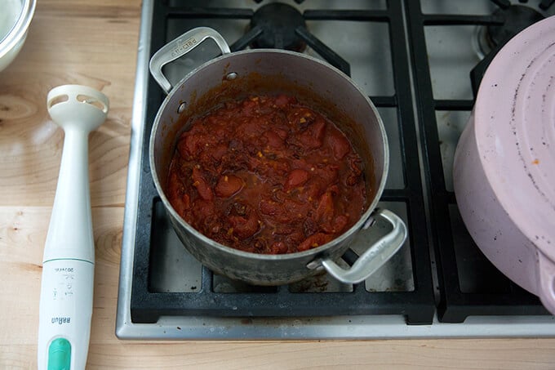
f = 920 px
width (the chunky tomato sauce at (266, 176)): 20 cm.
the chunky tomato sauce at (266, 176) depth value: 94 cm.
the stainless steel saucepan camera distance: 97 cm.
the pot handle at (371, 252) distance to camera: 82 cm.
